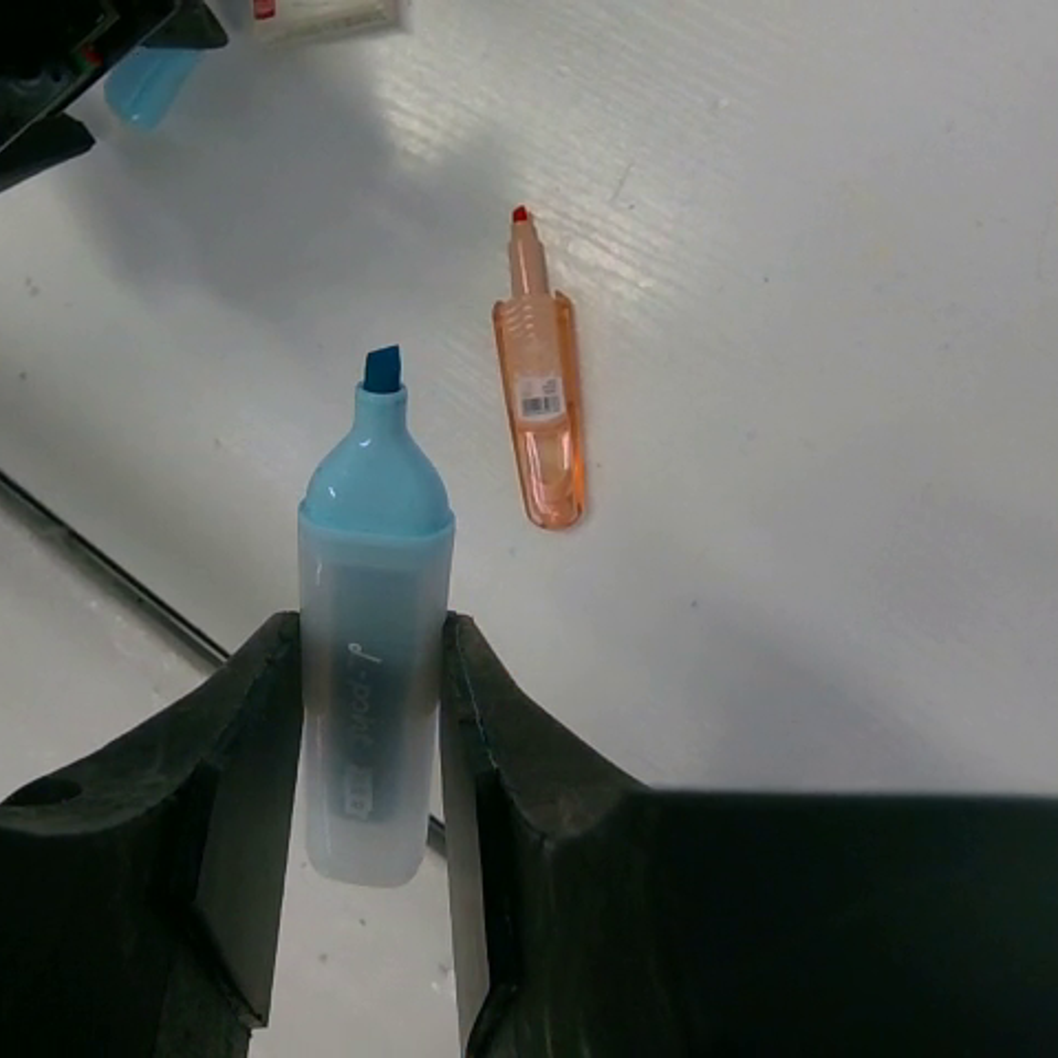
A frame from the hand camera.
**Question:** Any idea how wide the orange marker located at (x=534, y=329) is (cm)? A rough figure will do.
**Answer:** Around 3 cm across.

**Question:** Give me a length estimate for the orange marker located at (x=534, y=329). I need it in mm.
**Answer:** Best guess, 113 mm.

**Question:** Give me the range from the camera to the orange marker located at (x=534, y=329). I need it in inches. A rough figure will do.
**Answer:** Roughly 12 in from the viewpoint.

